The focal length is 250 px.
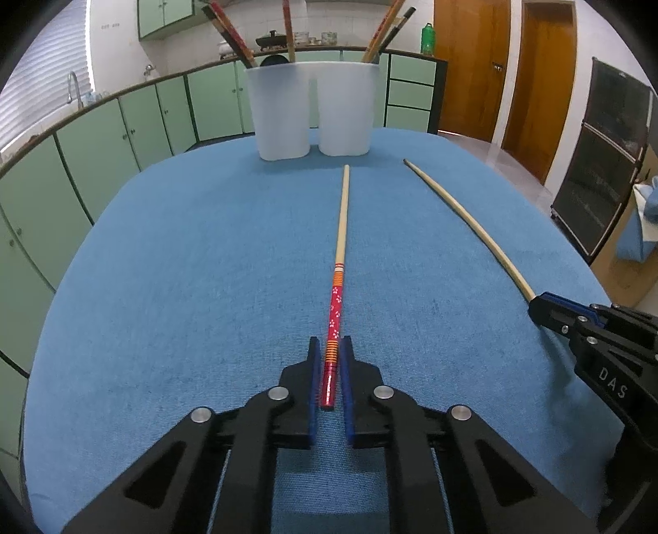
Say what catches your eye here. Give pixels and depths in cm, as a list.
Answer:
- blue table (165, 287): 15.6 cm

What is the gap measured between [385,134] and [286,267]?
13.05 inches

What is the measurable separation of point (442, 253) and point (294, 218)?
0.122 m

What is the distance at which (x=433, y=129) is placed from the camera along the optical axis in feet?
5.705

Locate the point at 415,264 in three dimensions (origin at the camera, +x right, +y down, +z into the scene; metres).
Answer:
(0.060, -0.010, 0.169)

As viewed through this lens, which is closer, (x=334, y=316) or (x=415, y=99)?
(x=334, y=316)

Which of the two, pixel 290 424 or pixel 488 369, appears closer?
pixel 290 424

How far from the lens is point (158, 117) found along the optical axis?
122.3 cm

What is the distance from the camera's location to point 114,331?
12.9cm

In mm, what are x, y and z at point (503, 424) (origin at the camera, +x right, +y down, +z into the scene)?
(93, 78, 94)

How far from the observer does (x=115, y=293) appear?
0.151 m

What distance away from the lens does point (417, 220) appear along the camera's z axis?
203 millimetres

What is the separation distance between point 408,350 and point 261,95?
0.918ft

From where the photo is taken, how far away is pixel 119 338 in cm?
12.6

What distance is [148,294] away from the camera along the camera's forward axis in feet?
0.496

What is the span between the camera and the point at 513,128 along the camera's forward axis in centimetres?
180.9

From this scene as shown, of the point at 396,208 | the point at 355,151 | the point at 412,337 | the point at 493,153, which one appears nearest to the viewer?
the point at 412,337

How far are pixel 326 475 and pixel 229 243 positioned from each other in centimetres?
16.9
